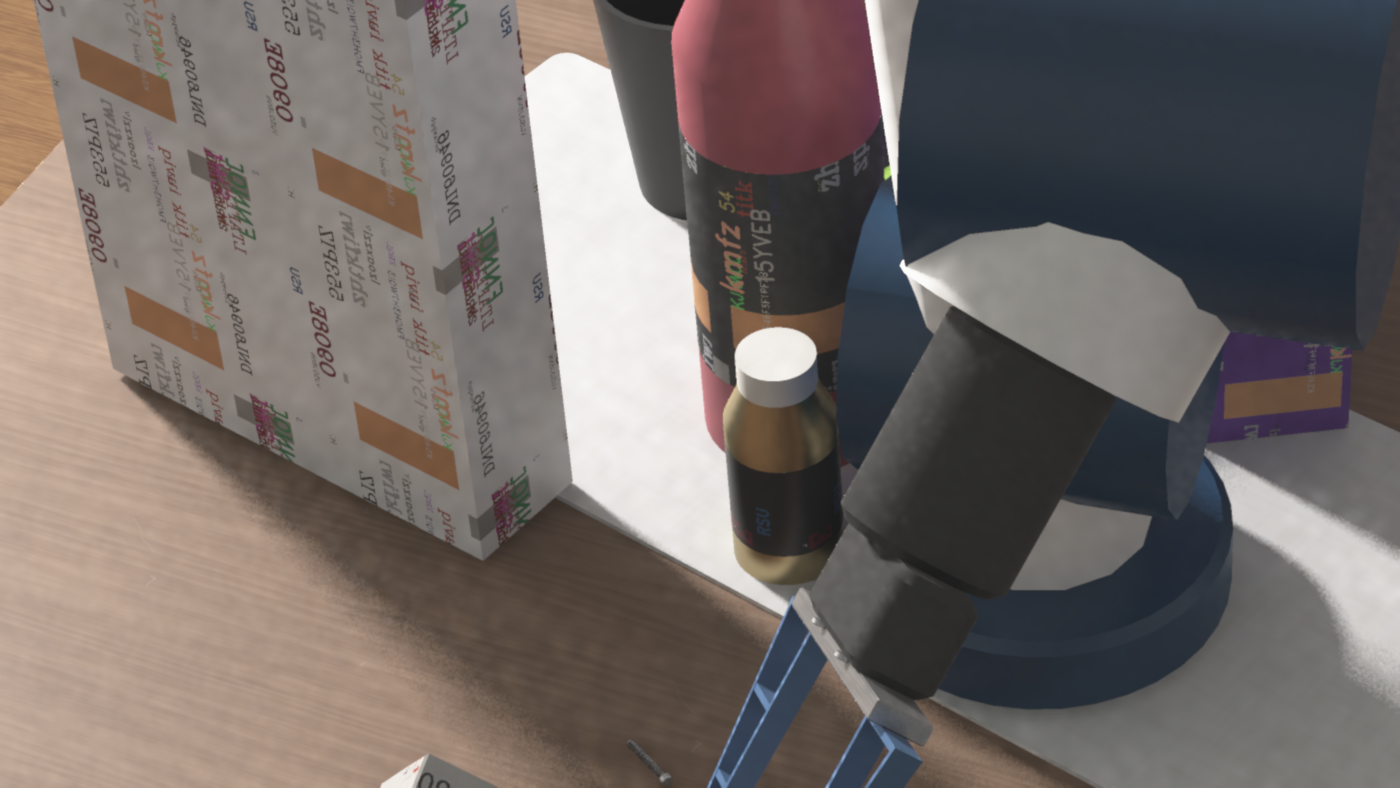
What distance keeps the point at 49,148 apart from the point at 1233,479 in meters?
1.929

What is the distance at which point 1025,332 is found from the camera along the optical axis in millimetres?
1027

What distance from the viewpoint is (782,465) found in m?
1.496

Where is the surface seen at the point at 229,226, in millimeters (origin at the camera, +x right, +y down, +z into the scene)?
(-179, -64, 1536)

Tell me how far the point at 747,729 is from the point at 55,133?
7.510ft

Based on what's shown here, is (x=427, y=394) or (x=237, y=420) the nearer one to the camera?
(x=427, y=394)

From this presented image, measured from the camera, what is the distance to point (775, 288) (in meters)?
1.519

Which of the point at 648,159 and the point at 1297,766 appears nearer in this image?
the point at 1297,766

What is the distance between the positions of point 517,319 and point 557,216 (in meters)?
0.207

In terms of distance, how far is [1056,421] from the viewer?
1.048 meters

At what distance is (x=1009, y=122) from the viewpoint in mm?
1017

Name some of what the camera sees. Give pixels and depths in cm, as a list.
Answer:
- bolt (651, 764): 147.0 cm

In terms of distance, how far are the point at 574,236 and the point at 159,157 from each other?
0.736 ft

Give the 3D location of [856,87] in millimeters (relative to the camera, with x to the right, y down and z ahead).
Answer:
(57, -112, 1474)

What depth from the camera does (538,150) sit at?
1748mm

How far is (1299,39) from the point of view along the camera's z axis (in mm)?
1001

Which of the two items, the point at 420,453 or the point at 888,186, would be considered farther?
the point at 420,453

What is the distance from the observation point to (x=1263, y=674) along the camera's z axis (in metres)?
1.485
